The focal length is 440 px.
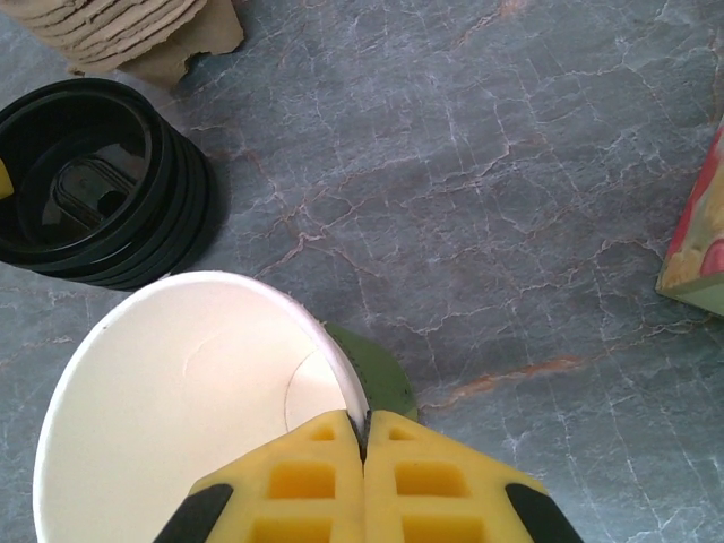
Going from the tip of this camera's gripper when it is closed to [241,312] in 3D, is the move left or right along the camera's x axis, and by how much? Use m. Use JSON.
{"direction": "left", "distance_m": 0.037}

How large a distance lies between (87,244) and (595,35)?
0.768 ft

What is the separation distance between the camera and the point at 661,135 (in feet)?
0.585

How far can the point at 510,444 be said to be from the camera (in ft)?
0.577

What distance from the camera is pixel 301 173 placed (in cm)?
22.9

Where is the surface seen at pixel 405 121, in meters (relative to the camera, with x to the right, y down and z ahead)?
(0.019, -0.071, 0.216)

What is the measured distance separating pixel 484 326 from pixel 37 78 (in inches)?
13.82

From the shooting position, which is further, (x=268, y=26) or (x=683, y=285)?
(x=268, y=26)

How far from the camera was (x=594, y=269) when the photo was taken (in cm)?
17.7

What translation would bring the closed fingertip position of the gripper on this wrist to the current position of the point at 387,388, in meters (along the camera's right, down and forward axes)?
(0.008, 0.016, 0.093)

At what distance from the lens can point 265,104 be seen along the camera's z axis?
9.64 inches

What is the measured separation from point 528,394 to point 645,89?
0.136 metres

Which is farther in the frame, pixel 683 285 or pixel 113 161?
pixel 113 161

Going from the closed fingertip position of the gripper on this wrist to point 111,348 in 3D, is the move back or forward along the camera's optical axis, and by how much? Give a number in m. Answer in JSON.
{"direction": "forward", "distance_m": 0.025}

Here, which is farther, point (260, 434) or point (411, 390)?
point (411, 390)

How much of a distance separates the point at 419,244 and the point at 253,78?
140mm

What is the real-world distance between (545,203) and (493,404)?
87 mm

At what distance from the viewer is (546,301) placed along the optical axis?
7.13 inches

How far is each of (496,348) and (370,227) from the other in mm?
79

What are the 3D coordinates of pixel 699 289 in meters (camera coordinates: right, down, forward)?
(0.107, 0.007, 0.140)

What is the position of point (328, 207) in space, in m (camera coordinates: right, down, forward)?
(-0.019, -0.030, 0.221)

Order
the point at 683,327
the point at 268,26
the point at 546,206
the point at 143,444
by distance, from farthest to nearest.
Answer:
the point at 268,26 → the point at 546,206 → the point at 683,327 → the point at 143,444

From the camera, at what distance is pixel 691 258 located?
0.463 feet

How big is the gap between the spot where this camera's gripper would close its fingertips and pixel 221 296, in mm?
55

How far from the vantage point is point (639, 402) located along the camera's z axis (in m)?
0.164

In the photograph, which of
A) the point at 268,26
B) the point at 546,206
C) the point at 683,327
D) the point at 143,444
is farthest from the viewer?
the point at 268,26

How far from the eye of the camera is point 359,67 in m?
0.230
